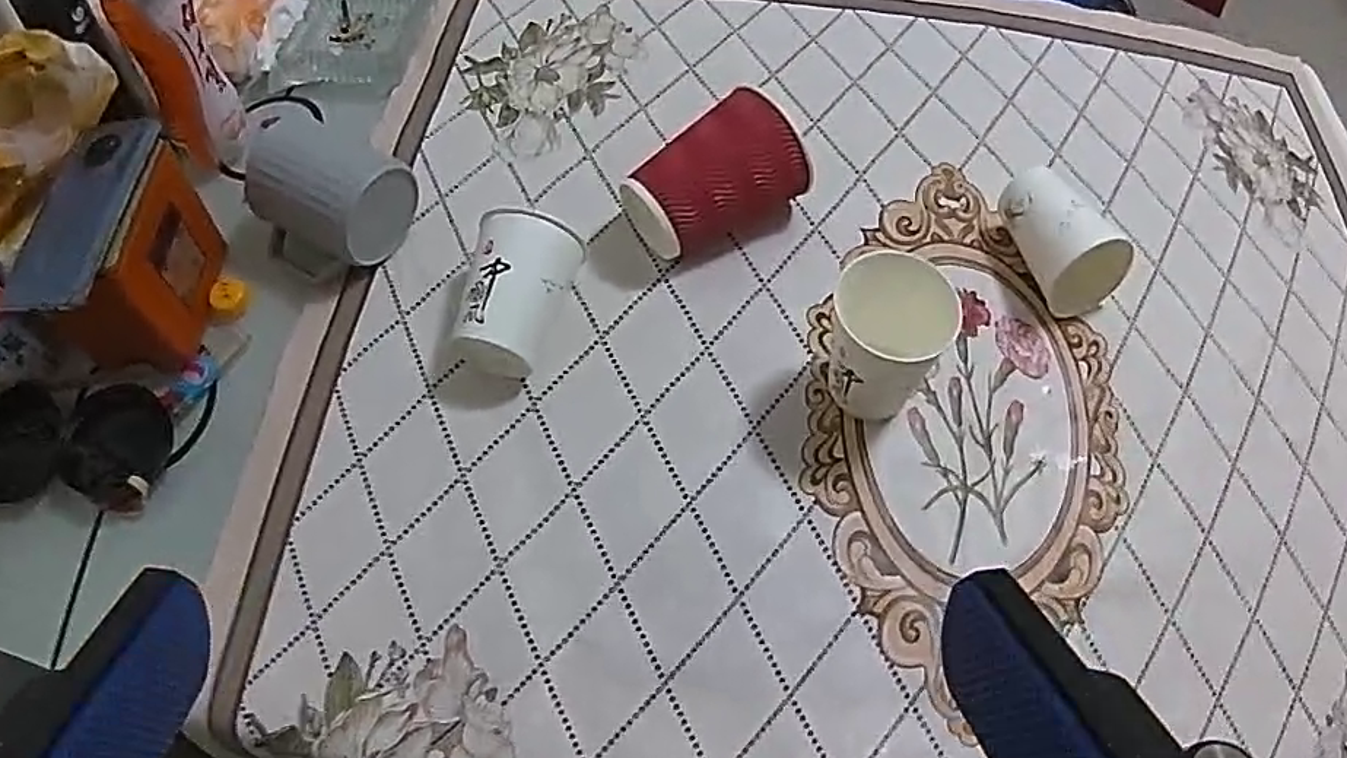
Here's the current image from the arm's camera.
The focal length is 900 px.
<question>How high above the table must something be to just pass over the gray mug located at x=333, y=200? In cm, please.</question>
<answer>8.0 cm</answer>
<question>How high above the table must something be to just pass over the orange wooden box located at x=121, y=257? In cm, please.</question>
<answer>12.5 cm</answer>
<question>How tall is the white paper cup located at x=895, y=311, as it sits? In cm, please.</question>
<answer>8.4 cm</answer>
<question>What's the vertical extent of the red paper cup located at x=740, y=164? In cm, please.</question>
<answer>7.8 cm</answer>
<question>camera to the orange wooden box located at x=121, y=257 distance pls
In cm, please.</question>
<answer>49.3 cm</answer>
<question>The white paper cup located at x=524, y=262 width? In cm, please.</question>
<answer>5.4 cm</answer>
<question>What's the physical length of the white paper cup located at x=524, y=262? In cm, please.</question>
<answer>9.8 cm</answer>
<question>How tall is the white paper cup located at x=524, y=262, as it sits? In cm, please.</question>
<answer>6.5 cm</answer>
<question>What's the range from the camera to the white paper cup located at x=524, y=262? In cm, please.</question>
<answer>52.7 cm</answer>
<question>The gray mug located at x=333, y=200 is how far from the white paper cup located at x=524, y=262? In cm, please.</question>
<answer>13.6 cm</answer>
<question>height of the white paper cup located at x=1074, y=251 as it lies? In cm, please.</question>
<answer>6.6 cm</answer>
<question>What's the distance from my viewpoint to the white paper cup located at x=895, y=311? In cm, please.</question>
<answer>46.3 cm</answer>
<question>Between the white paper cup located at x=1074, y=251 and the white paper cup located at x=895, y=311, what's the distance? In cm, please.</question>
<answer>14.6 cm</answer>
